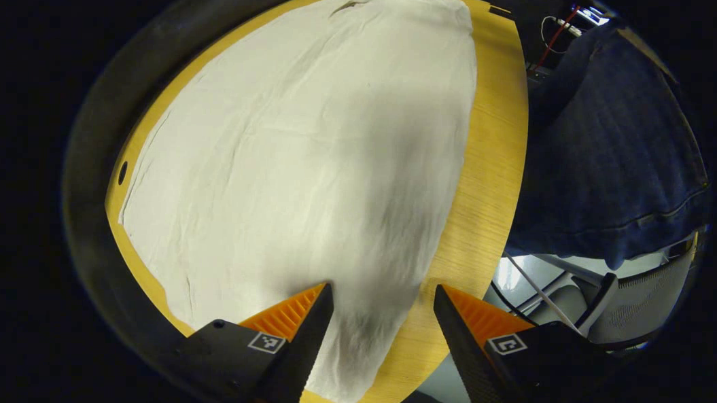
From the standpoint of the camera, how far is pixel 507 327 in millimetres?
67

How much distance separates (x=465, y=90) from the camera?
135 mm

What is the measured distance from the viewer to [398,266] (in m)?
0.13

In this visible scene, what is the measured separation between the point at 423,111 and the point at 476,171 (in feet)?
0.20

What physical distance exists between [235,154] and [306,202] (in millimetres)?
81

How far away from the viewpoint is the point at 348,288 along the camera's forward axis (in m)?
0.13

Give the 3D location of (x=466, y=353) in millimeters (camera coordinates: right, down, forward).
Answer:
(44, 77, 65)

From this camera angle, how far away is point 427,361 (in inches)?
4.49

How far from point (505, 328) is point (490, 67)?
0.727 feet

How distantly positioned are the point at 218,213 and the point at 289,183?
7.0 centimetres

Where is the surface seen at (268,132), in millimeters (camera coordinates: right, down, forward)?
(-72, -60, 152)

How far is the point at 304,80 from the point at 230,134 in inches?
3.27

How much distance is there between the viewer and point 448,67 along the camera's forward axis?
0.14 metres

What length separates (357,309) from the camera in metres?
0.13

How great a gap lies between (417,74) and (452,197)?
117 millimetres

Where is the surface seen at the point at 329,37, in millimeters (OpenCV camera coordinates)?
(-39, -194, 166)

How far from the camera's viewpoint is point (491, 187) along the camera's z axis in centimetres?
12.3

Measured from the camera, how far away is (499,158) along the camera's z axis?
0.406ft
